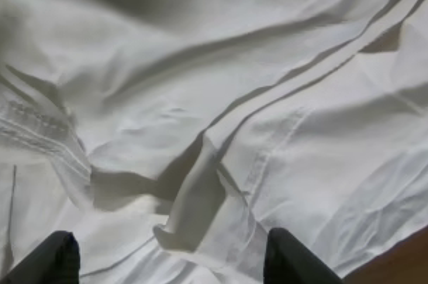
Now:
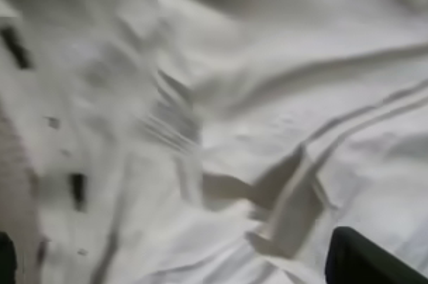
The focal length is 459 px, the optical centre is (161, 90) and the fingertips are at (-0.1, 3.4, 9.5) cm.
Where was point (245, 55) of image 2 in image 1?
[113, 45]
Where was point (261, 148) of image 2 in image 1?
[154, 140]
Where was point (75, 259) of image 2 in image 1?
out of view
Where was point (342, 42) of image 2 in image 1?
[215, 24]
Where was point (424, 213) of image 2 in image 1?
[346, 188]
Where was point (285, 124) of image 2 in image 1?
[176, 114]
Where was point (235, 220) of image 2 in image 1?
[145, 217]
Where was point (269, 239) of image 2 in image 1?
[172, 233]
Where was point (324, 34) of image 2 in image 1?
[194, 16]
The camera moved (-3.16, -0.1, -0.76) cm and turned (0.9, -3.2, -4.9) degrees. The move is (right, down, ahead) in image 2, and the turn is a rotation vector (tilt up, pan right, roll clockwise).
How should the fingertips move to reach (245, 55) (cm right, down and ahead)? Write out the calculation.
Match in image 1: (113, 45)
Lens distortion: small
With the camera's turn undone = (113, 45) rotated by (-0.9, 3.2, 4.9) degrees = (142, 50)
Parallax in x = 142 - 245 = -103 px
Pixels from centre = 142 - 161 = -19 px
Depth = (focal length * move right - pixels from centre * move ahead) / parallax = (459 * (-3.16) - (-19) * (-0.76)) / (-103) = (-1450.44 - 14.44) / (-103) = -1464.88 / (-103) = 14.2 cm
Right of the camera = (x - centre x) * depth / focal length = (245 - 161) * 14.2 / 459 = 2.6 cm
Down from the camera = (y - centre y) * depth / focal length = (55 - 90) * 14.2 / 459 = -1.1 cm
From the fingertips = (right, down, depth) - fingertips = (2.6, -1.1, 14.2) - (-0.1, 3.4, 9.5) = (2.7, -4.5, 4.7) cm
Between the fingers? no
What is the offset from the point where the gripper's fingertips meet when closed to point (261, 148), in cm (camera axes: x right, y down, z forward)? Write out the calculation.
Match in image 1: (154, 140)
Lens distortion: small
With the camera's turn undone = (154, 140) rotated by (-0.9, 3.2, 4.9) degrees = (175, 148)
Parallax in x = 175 - 261 = -86 px
Pixels from centre = 175 - 161 = 14 px
Depth = (focal length * move right - pixels from centre * move ahead) / parallax = (459 * (-3.16) - 14 * (-0.76)) / (-86) = (-1450.44 - (-10.64)) / (-86) = -1439.8 / (-86) = 16.7 cm
Right of the camera = (x - centre x) * depth / focal length = (261 - 161) * 16.7 / 459 = 3.6 cm
Down from the camera = (y - centre y) * depth / focal length = (148 - 90) * 16.7 / 459 = 2.1 cm
From the fingertips = (right, down, depth) - fingertips = (3.6, 2.1, 16.7) - (-0.1, 3.4, 9.5) = (3.7, -1.3, 7.2) cm
Between the fingers? no
